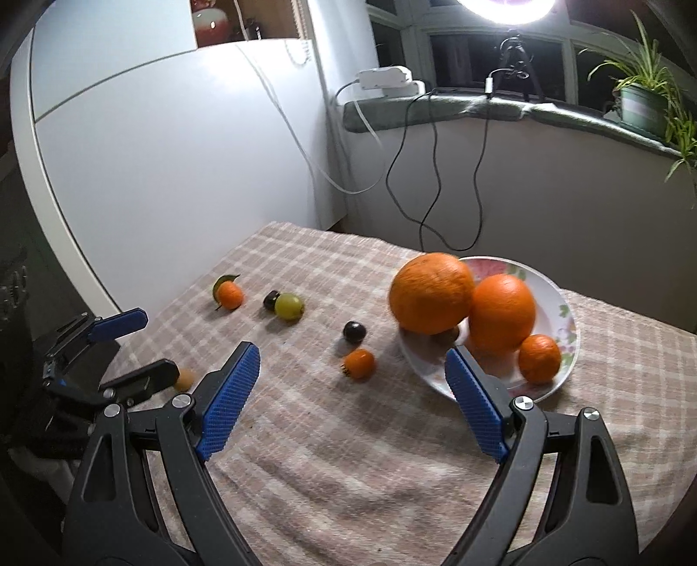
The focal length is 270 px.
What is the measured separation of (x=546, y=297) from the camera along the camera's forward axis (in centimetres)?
22.3

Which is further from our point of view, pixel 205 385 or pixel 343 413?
pixel 343 413

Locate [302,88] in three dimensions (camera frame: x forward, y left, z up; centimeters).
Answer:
(51.2, 11.1, 43.7)

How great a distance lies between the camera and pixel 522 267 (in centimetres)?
25.5

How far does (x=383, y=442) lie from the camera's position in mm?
180

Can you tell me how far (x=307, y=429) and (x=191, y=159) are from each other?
1.446 feet

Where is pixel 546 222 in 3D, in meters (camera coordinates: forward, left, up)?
(0.453, -0.417, 0.111)

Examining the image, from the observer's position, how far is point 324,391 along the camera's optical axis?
0.23 metres

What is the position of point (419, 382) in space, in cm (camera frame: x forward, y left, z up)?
(21.7, -6.1, -9.5)

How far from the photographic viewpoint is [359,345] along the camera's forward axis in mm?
262

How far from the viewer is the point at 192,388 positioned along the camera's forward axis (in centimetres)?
23.9

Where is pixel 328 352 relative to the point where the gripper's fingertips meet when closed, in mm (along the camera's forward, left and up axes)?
(132, 23, -42)

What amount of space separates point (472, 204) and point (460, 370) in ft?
1.75

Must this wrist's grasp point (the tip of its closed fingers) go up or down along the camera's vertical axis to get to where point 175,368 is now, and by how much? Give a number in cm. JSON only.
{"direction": "down", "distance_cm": 1.9}

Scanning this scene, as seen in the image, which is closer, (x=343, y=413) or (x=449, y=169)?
(x=343, y=413)

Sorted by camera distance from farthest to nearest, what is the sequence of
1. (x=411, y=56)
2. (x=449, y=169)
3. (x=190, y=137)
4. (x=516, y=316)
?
1. (x=411, y=56)
2. (x=449, y=169)
3. (x=190, y=137)
4. (x=516, y=316)

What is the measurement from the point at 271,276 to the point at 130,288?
0.824ft

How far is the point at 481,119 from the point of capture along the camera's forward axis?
0.41m

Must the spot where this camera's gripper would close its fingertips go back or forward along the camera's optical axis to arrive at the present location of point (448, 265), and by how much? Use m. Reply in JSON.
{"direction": "forward", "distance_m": 0.066}

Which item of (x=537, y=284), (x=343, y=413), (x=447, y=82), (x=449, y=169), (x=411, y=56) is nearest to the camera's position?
(x=343, y=413)

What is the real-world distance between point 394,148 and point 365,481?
1.963 feet

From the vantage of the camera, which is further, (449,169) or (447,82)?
(447,82)

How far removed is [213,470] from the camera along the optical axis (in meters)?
0.17

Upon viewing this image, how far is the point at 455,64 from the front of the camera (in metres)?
0.91

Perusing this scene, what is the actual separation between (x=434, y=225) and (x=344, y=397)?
49.9 cm

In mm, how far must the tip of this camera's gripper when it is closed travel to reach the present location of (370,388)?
115
